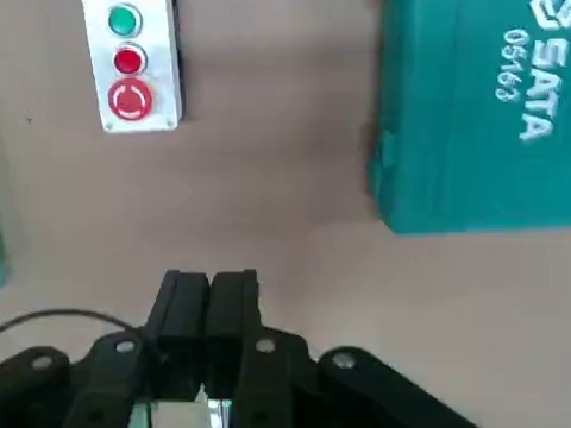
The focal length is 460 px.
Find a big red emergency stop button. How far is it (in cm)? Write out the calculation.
Location: (130, 96)
Endpoints: (108, 99), (151, 99)
Size in pixels = 151 - 108 = 43 px
Actual size ≈ 3.7 cm
Depth = focal length · actual size / size in pixels = 460 · 3.7 / 43 = 39.6 cm
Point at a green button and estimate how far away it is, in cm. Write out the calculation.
Location: (124, 20)
Endpoints: (108, 20), (139, 20)
Size in pixels = 139 - 108 = 31 px
Actual size ≈ 2.6 cm
Depth = focal length · actual size / size in pixels = 460 · 2.6 / 31 = 38.6 cm
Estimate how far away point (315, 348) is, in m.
0.61
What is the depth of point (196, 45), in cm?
46.6
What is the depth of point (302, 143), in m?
0.50
